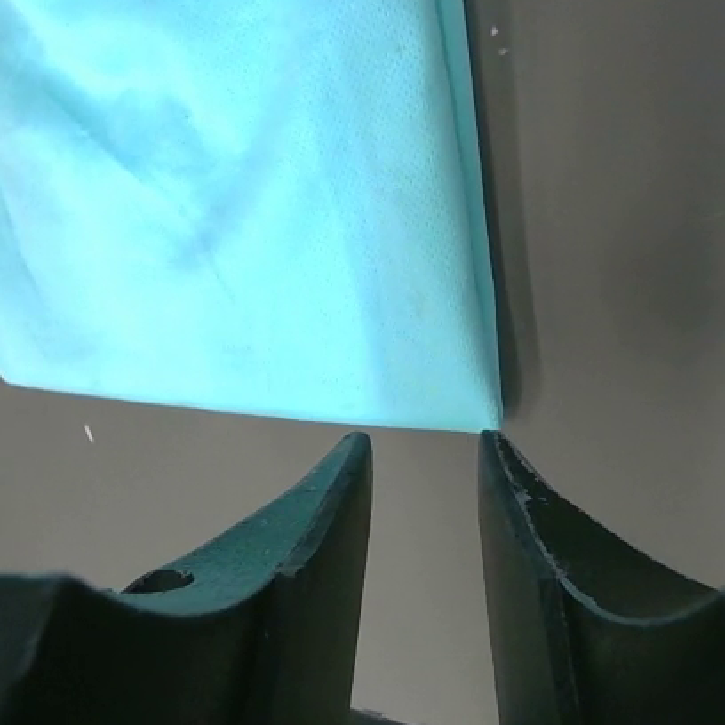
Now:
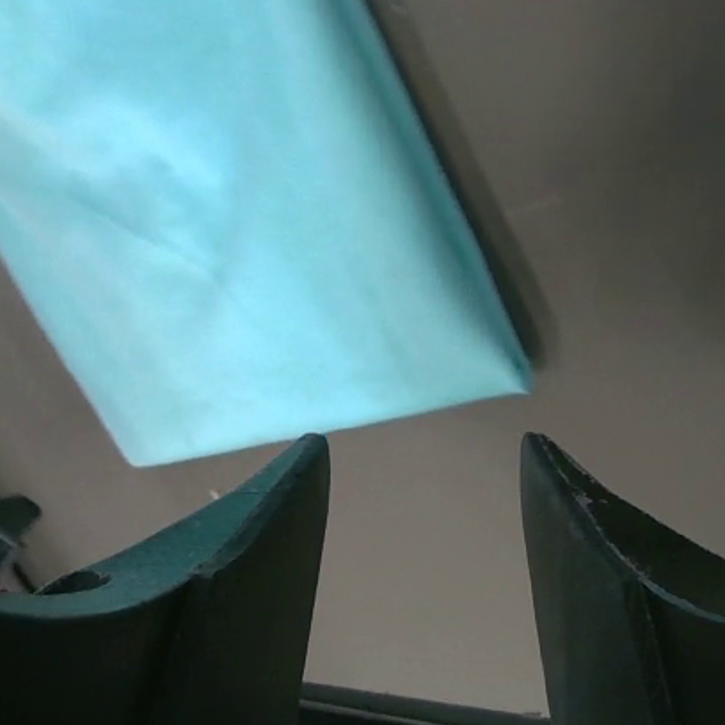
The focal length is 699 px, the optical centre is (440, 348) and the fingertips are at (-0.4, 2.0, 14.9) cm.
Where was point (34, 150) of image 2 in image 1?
[22, 29]
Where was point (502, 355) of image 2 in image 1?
[489, 397]
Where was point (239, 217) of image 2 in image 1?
[247, 190]
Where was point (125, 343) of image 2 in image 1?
[55, 263]
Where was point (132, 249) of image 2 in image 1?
[109, 176]
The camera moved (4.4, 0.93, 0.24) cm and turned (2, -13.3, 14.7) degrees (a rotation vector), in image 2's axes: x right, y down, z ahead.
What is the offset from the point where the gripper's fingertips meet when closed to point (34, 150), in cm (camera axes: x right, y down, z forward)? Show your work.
Match in image 1: (22, 29)
Lens distortion: small
Corrected for the turn = (22, 29) rotated by (-2, 13.3, -14.7) degrees = (167, 173)
Parallax in x = 167 − 34 = 133 px
Pixels from centre = 167 − 440 = -273 px
Depth = (focal length × move right − pixels from centre × move ahead) / parallax = (699 × 4.4 − (-273) × 0.24) / 133 = (3075.6 − (-65.52)) / 133 = 3141.12 / 133 = 23.6 cm
Right of the camera ≈ -13.9 cm
Down from the camera ≈ -6.8 cm
Offset = (right, down, depth) − fingertips = (-13.9, -6.8, 23.6) − (-0.4, 2.0, 14.9) = (-13.5, -8.8, 8.7) cm
Is that point where the fingertips would close? no
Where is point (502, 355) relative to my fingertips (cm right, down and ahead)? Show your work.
Match in image 1: (489, 397)
Lens distortion: small
Corrected for the turn = (489, 397) rotated by (-2, 13.3, -14.7) degrees = (671, 388)
Parallax in x = 671 − 502 = 169 px
Pixels from centre = 671 − 440 = 231 px
Depth = (focal length × move right − pixels from centre × move ahead) / parallax = (699 × 4.4 − 231 × 0.24) / 169 = (3075.6 − 55.44) / 169 = 3020.16 / 169 = 17.9 cm
Right of the camera = (x − centre x) × depth / focal length = (502 − 440) × 17.9 / 699 = 1.6 cm
Down from the camera = (y − centre y) × depth / focal length = (355 − 348) × 17.9 / 699 = 0.2 cm
Offset = (right, down, depth) − fingertips = (1.6, 0.2, 17.9) − (-0.4, 2.0, 14.9) = (2.0, -1.8, 3.0) cm
Is that point where the fingertips would close? no
